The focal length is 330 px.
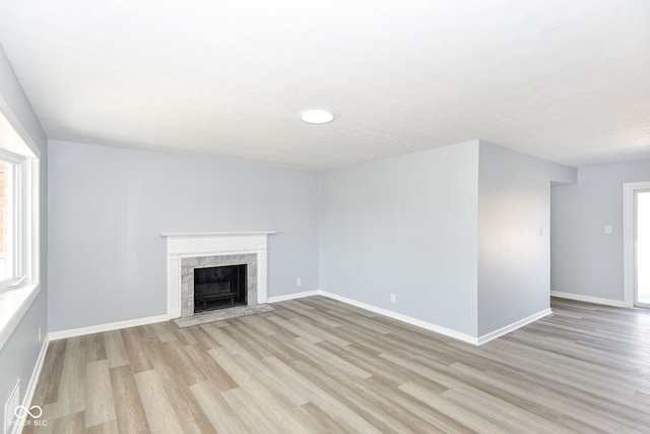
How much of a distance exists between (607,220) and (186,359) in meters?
6.68

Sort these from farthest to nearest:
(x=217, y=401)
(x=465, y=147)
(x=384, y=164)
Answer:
(x=384, y=164), (x=465, y=147), (x=217, y=401)

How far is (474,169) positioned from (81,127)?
4261mm

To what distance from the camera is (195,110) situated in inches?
110

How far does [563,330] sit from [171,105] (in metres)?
5.18

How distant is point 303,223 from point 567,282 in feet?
16.3

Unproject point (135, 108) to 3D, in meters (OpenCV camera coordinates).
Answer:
(-1.61, -0.92, 2.76)

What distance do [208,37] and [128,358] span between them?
3235 millimetres

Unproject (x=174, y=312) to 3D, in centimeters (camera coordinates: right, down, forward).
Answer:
(-216, 137, 465)

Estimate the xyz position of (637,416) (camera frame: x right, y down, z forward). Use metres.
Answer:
(2.29, 1.46, 2.38)

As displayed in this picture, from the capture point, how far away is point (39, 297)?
3201 mm

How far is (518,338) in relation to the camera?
391 cm

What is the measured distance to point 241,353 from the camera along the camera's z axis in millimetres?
3498

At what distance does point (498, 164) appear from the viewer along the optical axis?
3.99m

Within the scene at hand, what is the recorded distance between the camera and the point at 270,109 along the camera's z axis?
9.02 feet

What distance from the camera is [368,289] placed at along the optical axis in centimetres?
522

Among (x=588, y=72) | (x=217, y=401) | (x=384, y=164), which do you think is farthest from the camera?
(x=384, y=164)

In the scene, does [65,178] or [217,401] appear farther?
[65,178]

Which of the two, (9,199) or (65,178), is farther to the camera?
(65,178)

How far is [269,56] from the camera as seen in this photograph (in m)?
1.87

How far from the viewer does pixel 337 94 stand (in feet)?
7.95

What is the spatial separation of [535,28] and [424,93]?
862 mm

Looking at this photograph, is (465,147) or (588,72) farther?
(465,147)
